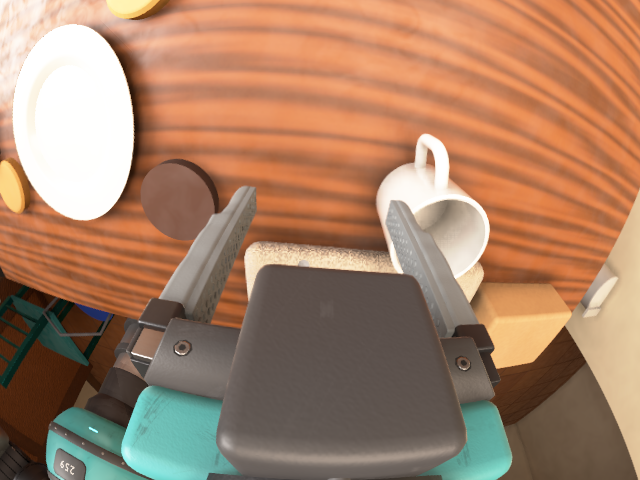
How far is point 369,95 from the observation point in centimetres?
23.3

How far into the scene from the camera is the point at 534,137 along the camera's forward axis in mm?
240

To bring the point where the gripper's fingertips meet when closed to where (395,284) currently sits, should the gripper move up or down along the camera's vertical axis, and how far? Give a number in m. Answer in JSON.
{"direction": "down", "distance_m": 0.029}

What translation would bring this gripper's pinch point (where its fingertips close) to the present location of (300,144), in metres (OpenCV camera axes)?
(-0.021, -0.072, 0.094)

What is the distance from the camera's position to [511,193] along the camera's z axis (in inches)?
11.06

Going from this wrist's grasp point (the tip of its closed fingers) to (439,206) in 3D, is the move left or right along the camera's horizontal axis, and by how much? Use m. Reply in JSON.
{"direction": "right", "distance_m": 0.131}

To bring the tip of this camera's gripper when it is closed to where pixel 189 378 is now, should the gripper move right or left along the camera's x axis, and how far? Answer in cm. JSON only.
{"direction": "left", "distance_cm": 2.9}

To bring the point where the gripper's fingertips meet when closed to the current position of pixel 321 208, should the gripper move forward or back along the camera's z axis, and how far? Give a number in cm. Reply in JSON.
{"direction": "forward", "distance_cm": 13.2}

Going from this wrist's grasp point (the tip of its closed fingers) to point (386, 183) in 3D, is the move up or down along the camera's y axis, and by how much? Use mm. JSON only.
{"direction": "up", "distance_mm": 34}

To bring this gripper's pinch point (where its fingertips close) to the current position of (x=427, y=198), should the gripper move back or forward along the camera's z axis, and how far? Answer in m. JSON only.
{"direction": "forward", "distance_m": 0.028}

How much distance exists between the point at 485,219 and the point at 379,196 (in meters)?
0.109

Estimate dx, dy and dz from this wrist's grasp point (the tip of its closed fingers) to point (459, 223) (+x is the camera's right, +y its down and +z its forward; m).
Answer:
(0.140, 0.005, 0.090)

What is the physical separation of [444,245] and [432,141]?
0.380ft

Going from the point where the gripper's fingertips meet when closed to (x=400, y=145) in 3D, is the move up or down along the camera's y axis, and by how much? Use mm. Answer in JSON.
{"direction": "up", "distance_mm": 73}

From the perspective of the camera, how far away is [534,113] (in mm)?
225

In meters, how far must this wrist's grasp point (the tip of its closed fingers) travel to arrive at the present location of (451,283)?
0.092

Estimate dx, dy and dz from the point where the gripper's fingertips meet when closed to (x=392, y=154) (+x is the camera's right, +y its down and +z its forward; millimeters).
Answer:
(71, -65, 97)

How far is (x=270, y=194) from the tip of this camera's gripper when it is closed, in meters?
0.137

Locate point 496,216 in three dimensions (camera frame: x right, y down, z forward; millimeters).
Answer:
(220, -29, 299)
